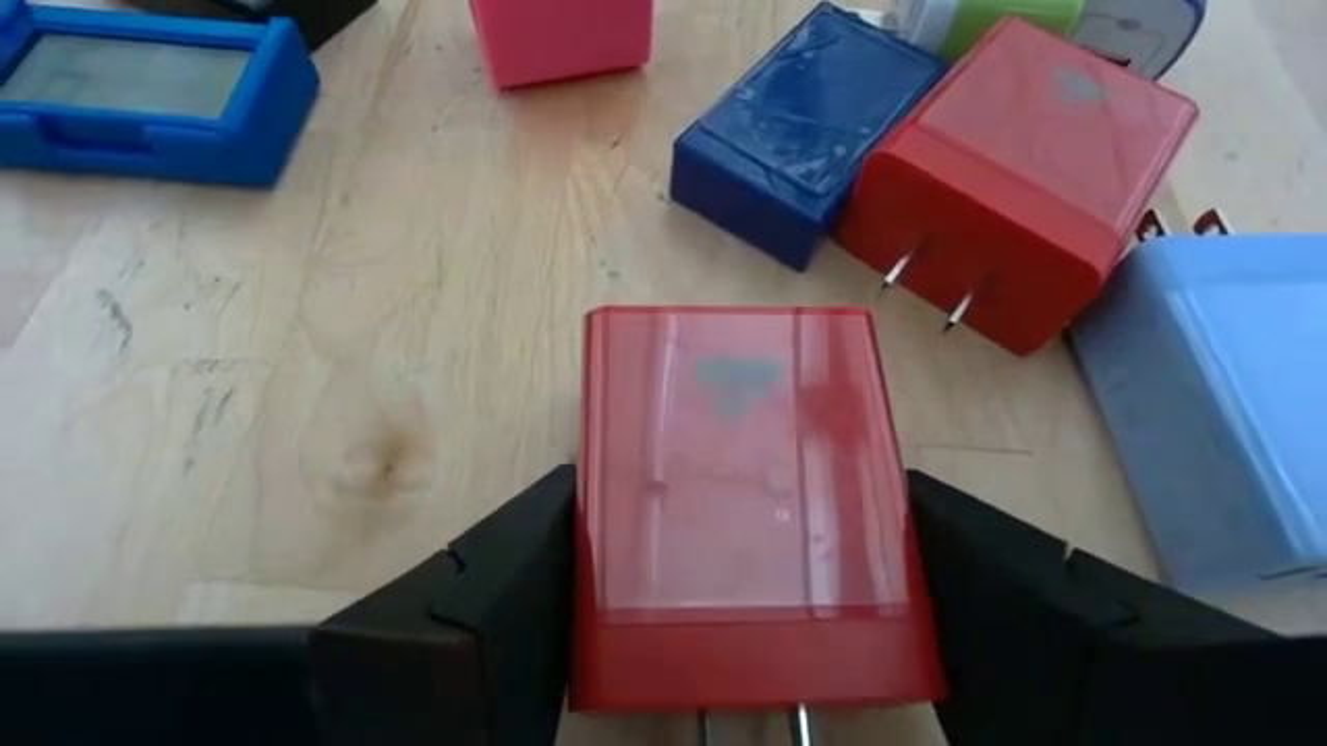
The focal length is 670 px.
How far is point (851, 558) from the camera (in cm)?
8.2
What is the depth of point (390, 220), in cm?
14.1
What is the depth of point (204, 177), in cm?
13.9
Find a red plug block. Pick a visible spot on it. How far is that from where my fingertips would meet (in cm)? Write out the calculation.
Where the fingertips would meet: pixel (733, 491), depth ≈ 10.9 cm
Red plug block: pixel (741, 498), depth ≈ 8.5 cm
Forward = object depth - fingertip depth = 8.5 - 10.9 = -2.4 cm
Right of the fingertips ≈ -0.1 cm
Down from the fingertips ≈ -0.3 cm
Distance = sqrt(forward^2 + right^2 + down^2) = sqrt((-2.4)^2 + (-0.1)^2 + (-0.3)^2) = 2.4 cm
